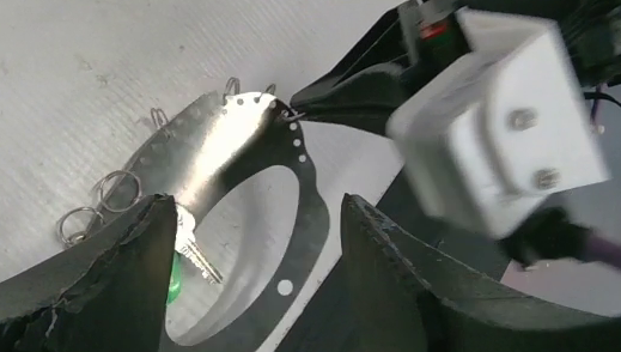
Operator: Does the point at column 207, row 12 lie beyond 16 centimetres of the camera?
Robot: yes
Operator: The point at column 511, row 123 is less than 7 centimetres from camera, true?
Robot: no
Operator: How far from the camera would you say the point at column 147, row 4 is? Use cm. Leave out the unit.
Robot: 31
